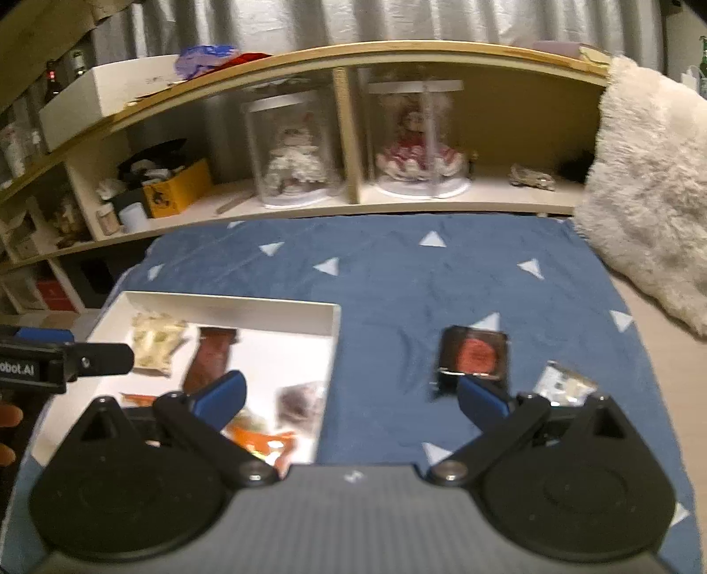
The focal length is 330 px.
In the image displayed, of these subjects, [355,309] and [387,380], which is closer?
[387,380]

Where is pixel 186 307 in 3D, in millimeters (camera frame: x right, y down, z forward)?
(-211, 9, 382)

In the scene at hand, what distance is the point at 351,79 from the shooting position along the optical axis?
458 millimetres

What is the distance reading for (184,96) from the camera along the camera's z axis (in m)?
0.45

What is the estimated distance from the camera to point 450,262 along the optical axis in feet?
1.45

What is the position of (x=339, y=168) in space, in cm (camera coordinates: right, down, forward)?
(-2.7, -25.8, 61.0)

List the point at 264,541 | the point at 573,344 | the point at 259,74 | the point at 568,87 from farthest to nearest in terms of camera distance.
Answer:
the point at 568,87, the point at 259,74, the point at 573,344, the point at 264,541

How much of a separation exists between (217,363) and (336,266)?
207 mm

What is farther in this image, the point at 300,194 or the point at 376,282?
the point at 300,194

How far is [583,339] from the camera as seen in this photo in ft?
1.06

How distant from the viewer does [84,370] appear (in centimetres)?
11.3

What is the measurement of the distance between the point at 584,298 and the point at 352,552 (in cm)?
45.1

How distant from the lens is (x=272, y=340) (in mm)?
375

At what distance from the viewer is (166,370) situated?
33.7cm

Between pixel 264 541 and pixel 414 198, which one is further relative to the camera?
pixel 414 198

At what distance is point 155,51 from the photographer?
619mm

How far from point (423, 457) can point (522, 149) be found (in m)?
0.74

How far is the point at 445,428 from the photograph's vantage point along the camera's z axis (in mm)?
286

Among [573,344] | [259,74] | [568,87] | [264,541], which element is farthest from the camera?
[568,87]

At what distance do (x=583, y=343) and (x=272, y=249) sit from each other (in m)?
0.45

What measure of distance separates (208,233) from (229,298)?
26.5 cm

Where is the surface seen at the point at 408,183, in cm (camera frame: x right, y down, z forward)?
(10.2, -21.4, 57.2)

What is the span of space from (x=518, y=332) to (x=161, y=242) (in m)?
0.63
